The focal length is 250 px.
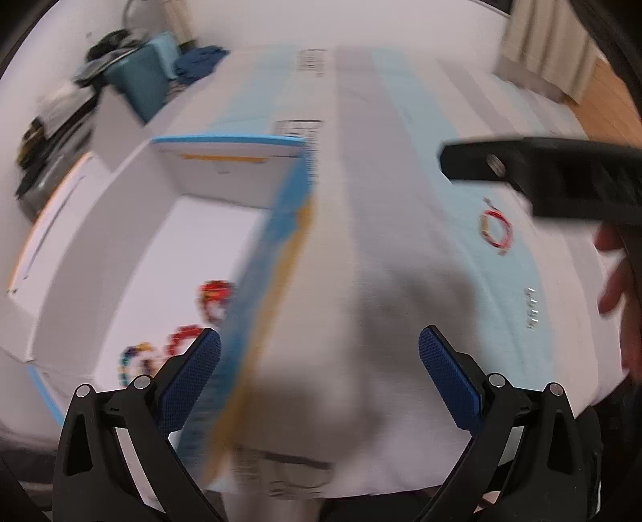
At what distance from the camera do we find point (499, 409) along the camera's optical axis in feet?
0.156

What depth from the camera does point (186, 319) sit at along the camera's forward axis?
9.89 inches

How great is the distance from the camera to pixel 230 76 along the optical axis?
643 millimetres

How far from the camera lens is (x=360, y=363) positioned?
23.0cm

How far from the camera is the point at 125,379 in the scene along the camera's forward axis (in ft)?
0.697

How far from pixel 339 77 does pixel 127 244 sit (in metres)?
0.735

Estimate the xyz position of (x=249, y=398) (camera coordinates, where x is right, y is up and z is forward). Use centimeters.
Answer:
(-6.9, -13.3, 21.3)

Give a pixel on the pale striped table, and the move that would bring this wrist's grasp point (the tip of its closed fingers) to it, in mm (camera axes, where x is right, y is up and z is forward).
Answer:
(381, 201), offset (90, 124, 205)

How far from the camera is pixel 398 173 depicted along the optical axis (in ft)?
1.214

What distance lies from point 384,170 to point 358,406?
34.3 cm

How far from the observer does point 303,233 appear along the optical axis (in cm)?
28.3

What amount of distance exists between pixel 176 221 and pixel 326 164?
253 millimetres

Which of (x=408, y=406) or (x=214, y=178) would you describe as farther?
(x=214, y=178)

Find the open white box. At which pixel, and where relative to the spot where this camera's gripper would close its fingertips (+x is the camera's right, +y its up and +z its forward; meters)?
(133, 225), offset (-0.253, 0.087, 0.134)

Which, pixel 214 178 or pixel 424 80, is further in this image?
pixel 424 80

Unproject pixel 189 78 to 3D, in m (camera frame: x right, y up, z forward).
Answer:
(-0.508, 0.726, 0.664)

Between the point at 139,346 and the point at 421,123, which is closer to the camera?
the point at 139,346

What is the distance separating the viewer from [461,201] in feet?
1.112
